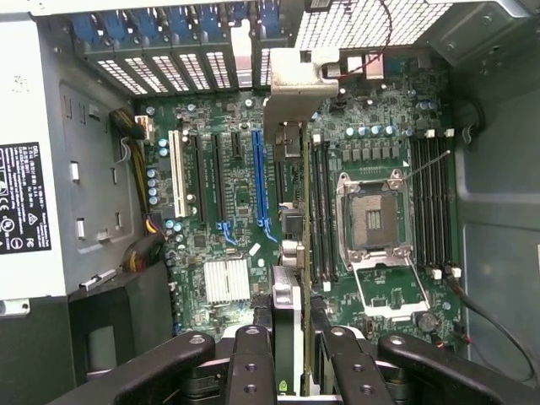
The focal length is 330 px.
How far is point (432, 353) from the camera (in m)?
0.09
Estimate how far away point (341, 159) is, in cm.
34.4
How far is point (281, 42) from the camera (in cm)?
23.8
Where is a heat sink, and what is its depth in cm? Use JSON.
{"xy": [226, 281], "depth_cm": 34.0}
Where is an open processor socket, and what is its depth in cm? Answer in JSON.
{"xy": [371, 219], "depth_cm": 34.6}
